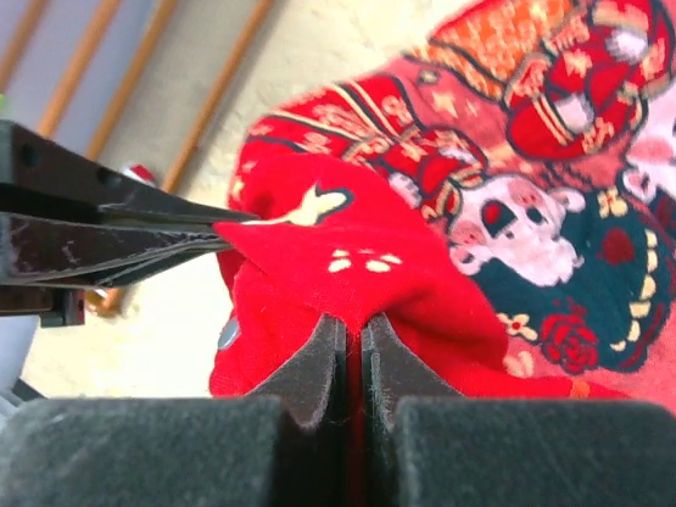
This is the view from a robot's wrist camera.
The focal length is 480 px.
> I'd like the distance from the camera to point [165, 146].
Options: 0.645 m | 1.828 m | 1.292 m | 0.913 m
0.645 m
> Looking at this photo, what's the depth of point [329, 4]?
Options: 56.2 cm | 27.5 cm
56.2 cm
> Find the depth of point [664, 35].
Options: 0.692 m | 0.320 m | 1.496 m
0.320 m
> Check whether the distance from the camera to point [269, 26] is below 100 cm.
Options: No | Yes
Yes
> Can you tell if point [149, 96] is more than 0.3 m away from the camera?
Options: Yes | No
Yes
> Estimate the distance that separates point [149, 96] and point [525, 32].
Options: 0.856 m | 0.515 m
0.515 m
